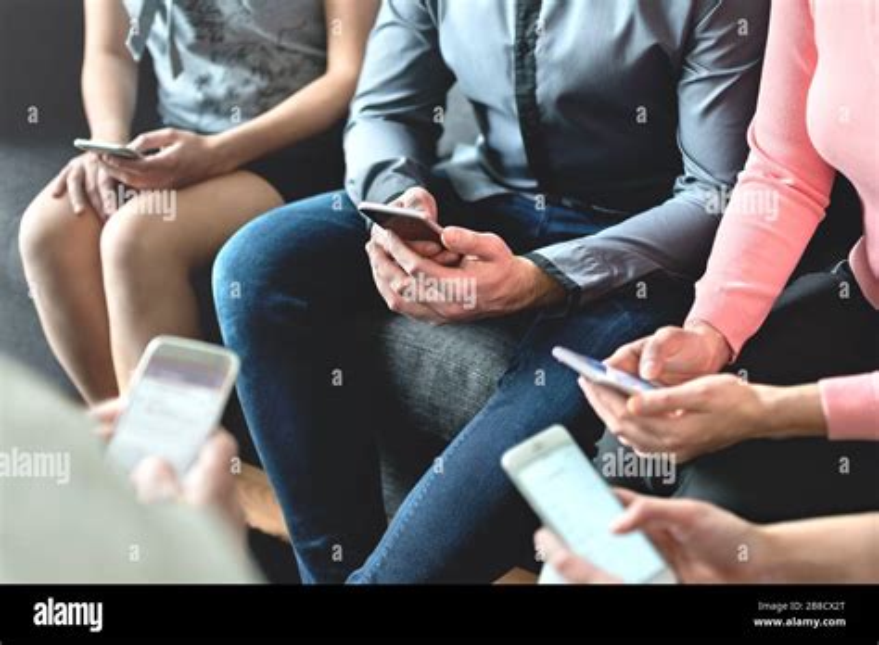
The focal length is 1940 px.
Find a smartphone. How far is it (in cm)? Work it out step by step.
Location: (581, 506)
Opposite edges: (520, 443), (653, 582)
Apparent size = √((653 - 520)² + (582 - 443)²) = 192 px
Physical size ≈ 12.5 cm
Distance = focal length · physical size / apparent size = 1940 · 12.5 / 192 = 126.3 cm
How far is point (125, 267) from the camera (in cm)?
145.2
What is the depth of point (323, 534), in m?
1.41
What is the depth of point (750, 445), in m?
1.30
